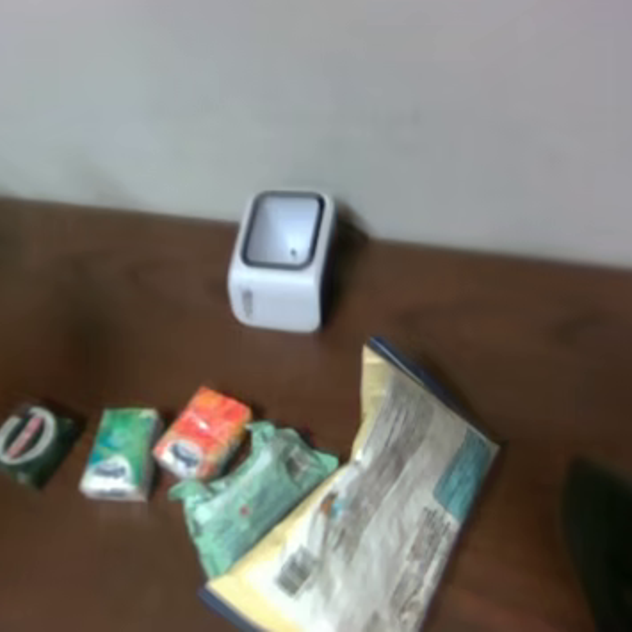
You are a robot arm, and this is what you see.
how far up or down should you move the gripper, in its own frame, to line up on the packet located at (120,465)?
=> down 235 mm
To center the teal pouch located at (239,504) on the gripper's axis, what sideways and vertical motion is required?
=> left 7 mm / down 226 mm
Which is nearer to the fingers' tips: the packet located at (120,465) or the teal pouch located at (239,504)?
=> teal pouch
